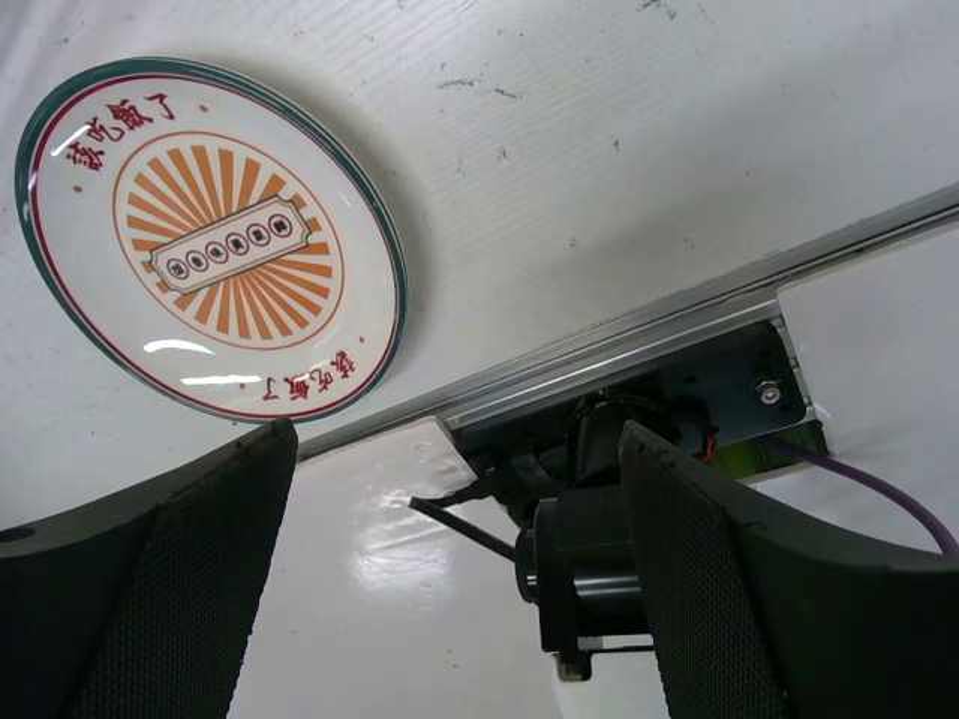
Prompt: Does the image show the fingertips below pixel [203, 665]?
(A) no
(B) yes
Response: A

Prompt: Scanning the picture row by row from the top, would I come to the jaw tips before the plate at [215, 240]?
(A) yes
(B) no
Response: B

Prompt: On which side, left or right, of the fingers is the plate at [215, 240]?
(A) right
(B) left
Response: B

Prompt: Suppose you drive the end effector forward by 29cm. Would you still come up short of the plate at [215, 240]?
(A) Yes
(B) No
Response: B

